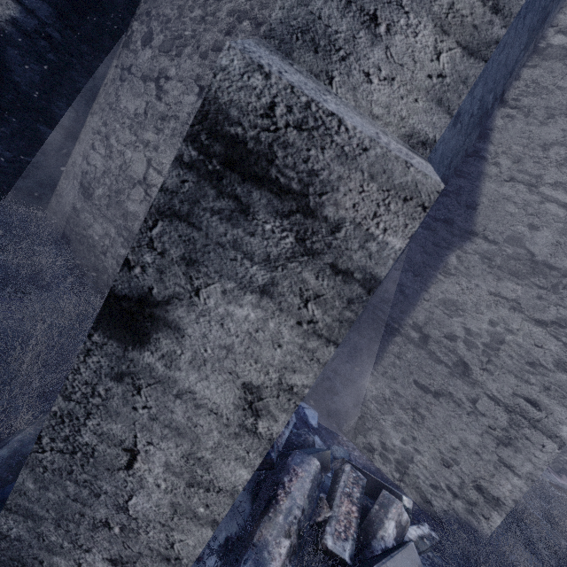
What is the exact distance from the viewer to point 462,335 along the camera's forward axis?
3.56 m

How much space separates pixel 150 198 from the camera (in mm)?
3123

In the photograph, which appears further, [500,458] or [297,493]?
[500,458]

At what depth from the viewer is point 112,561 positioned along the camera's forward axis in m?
0.91

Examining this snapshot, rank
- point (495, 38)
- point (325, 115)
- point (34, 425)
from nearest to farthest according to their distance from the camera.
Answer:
point (325, 115), point (495, 38), point (34, 425)

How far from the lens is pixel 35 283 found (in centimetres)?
313

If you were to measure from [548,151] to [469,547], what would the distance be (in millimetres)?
4452

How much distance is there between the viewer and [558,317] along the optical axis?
124 inches

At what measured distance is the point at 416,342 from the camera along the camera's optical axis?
3801 millimetres

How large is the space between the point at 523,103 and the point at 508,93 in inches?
9.2

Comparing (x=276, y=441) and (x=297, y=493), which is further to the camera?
(x=276, y=441)

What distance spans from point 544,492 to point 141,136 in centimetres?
912

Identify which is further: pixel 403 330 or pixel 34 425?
pixel 403 330

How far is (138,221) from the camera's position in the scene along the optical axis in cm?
316

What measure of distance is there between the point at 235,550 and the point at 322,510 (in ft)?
2.47

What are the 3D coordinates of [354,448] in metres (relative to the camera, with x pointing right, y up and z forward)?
(0.99, -2.29, 3.92)

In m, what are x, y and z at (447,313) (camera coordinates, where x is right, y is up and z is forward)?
(2.13, -0.38, 3.67)

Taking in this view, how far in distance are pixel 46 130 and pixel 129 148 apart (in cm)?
159

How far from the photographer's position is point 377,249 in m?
0.72

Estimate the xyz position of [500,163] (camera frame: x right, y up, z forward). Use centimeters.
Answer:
(278, 153, 362)

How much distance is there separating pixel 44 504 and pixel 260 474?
143 centimetres

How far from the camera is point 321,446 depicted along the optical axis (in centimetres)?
338

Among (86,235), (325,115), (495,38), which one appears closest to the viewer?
(325,115)
